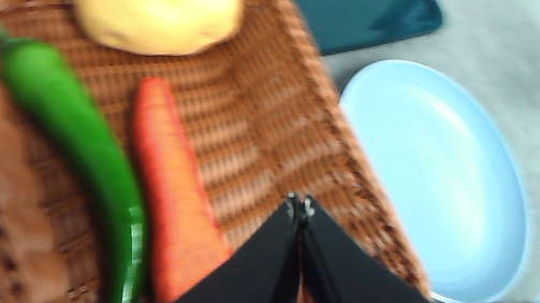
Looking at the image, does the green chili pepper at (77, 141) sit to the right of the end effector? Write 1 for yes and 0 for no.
0
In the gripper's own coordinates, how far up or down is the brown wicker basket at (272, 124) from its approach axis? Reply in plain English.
The up/down offset of the brown wicker basket at (272, 124) from the tool axis, in gripper coordinates, is 2 in down.
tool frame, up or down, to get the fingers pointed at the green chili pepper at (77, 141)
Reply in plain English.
In gripper coordinates, the vertical direction toward the green chili pepper at (77, 141) is down.
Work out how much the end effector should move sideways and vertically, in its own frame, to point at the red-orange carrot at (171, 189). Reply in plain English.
To line the gripper up with the red-orange carrot at (171, 189) in its own frame, it should move 3 in to the left and 2 in down.
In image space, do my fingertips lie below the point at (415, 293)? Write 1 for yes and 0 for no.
0.
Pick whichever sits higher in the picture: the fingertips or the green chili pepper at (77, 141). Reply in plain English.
The green chili pepper at (77, 141) is higher in the picture.
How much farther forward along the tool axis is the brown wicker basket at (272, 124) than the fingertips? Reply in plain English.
For the fingertips to be even with the brown wicker basket at (272, 124), the arm must advance 8 in.
